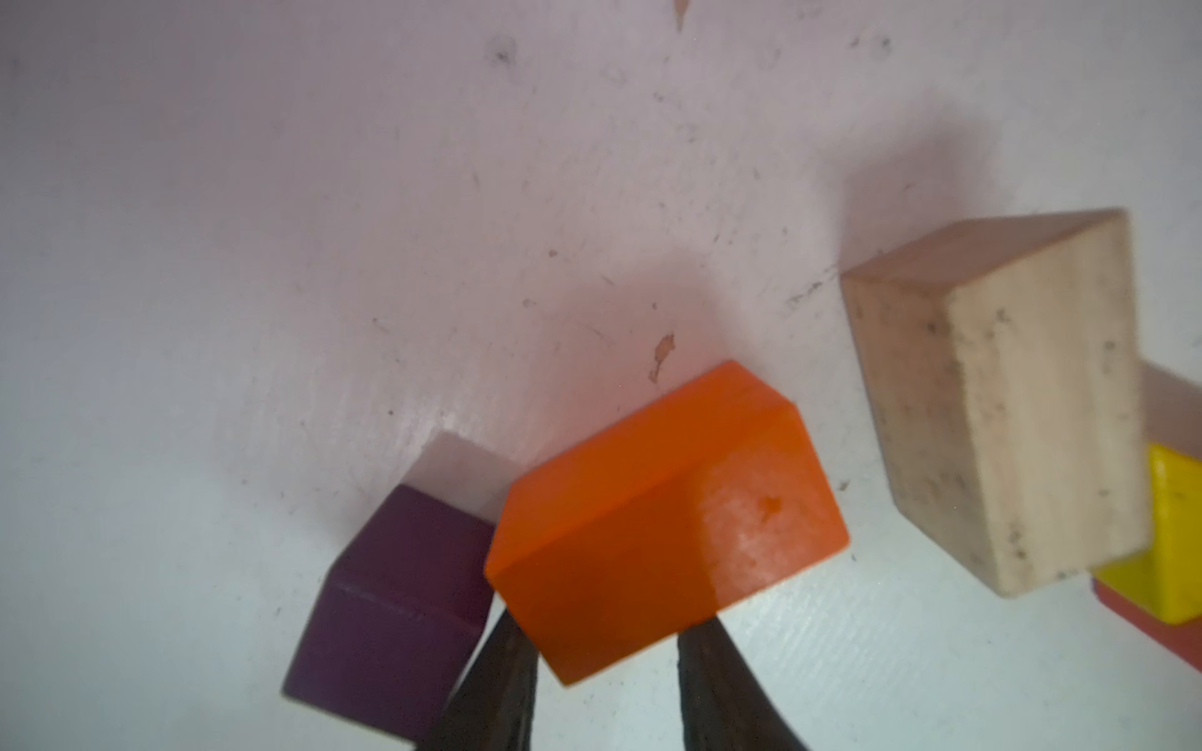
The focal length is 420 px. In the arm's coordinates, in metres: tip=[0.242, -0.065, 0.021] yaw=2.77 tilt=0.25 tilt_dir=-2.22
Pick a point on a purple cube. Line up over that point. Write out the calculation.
Purple cube: pixel (396, 611)
Going straight down, the gripper lands at: (602, 606)
Error right in the picture ≈ -0.038 m
Error up in the picture ≈ 0.014 m
Picture right, in the arm's axes = (cos(yaw), sin(yaw)) = (cos(2.77), sin(2.77)) = (-0.932, 0.363)
Picture up, in the arm's axes = (-sin(yaw), cos(yaw)) = (-0.363, -0.932)
Move = error right × picture right + error up × picture up = -0.038 × (-0.932, 0.363) + 0.014 × (-0.363, -0.932) = (0.030, -0.027) m
Goal = tip + move = (0.242, -0.065) + (0.030, -0.027) = (0.272, -0.092) m
Length of the move = √(0.030² + (-0.027)²) = 0.040 m
Lined up before the move (within 0.02 m)? 0.040 ≥ 0.02, so no
